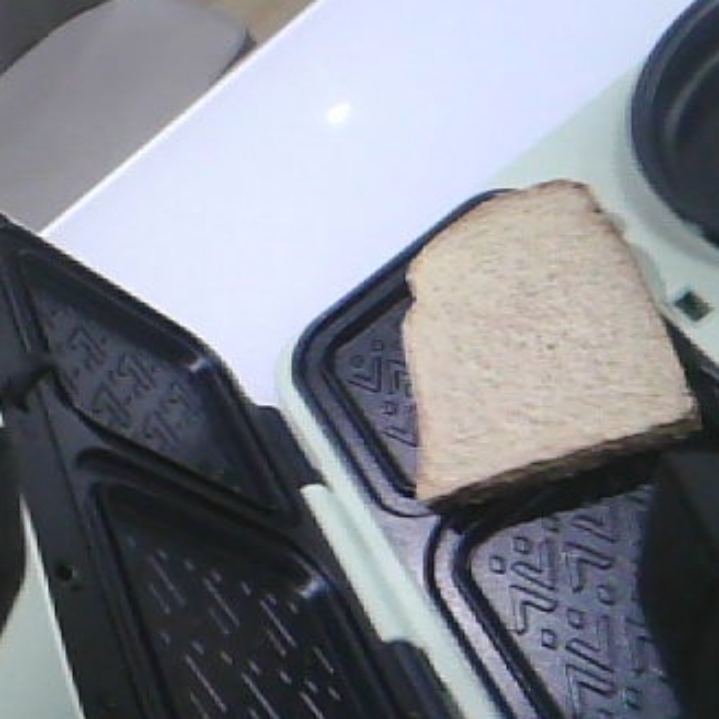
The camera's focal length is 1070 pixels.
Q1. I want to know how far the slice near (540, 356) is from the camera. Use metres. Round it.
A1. Somewhere near 0.42 metres.

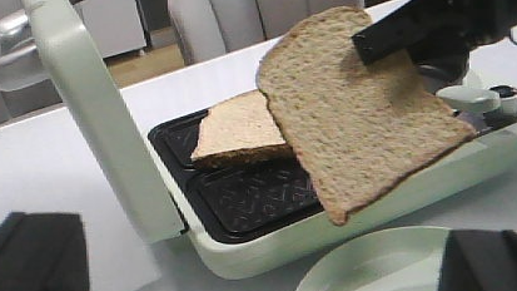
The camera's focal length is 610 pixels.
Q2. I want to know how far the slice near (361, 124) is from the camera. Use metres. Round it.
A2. Somewhere near 0.40 metres.

